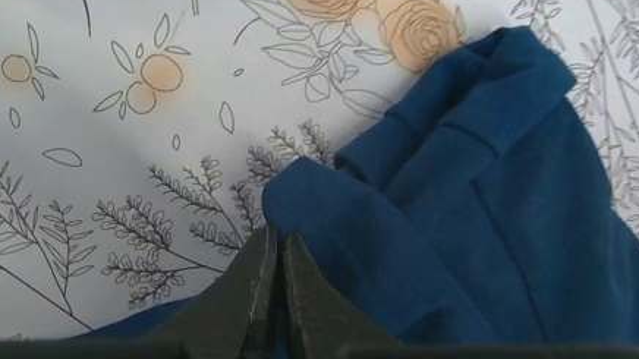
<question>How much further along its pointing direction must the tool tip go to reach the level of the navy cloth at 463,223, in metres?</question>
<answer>0.024 m.</answer>
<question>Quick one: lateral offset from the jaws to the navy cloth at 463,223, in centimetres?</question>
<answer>5.9 cm right.</answer>
